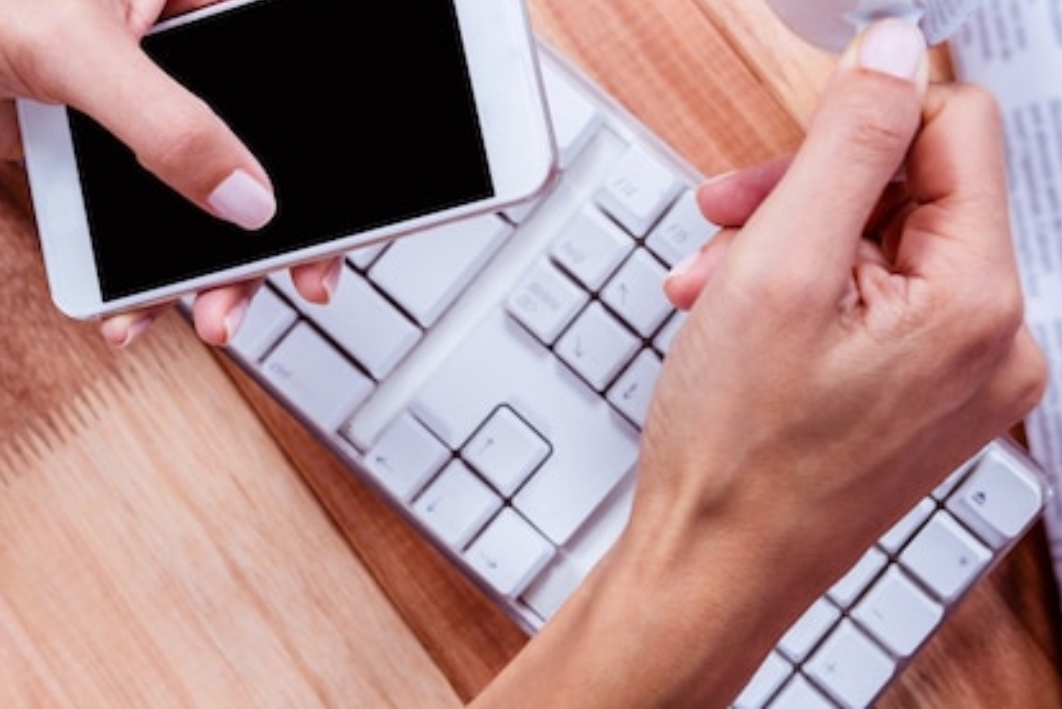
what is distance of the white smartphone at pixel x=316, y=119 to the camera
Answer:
Approximately 0.625 metres.
